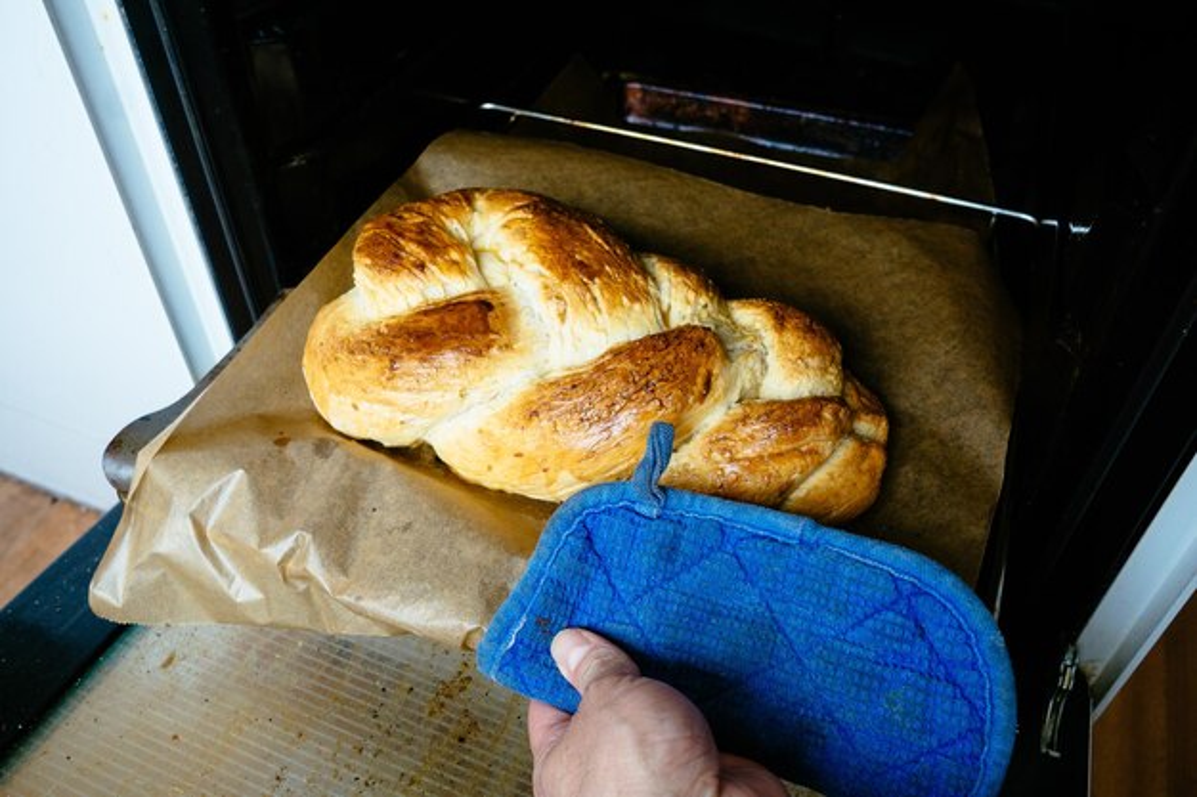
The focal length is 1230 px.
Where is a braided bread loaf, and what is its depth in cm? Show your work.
Position in the image: (584, 362)
Edge pixels: (337, 299), (882, 442)
Size in pixels = √((882 - 337)² + (442 - 299)²) = 563 px
Actual size ≈ 28.9 cm
Distance = focal length × actual size / size in pixels = 1230 × 28.9 / 563 = 63.1 cm
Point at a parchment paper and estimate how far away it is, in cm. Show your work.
Position in the image: (473, 545)
Edge pixels: (113, 538), (1001, 293)
Size in pixels = √((1001 - 113)² + (538 - 293)²) = 921 px
Actual size ≈ 48.8 cm
Distance = focal length × actual size / size in pixels = 1230 × 48.8 / 921 = 65.2 cm
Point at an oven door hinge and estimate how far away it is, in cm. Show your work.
Position in the image: (1058, 704)
Edge pixels: (1046, 753), (1073, 643)
Size in pixels = √((1073 - 1046)² + (753 - 643)²) = 113 px
Actual size ≈ 6.7 cm
Distance = focal length × actual size / size in pixels = 1230 × 6.7 / 113 = 72.9 cm
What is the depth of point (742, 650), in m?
0.551
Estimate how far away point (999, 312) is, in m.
0.746
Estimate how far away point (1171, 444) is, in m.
0.586
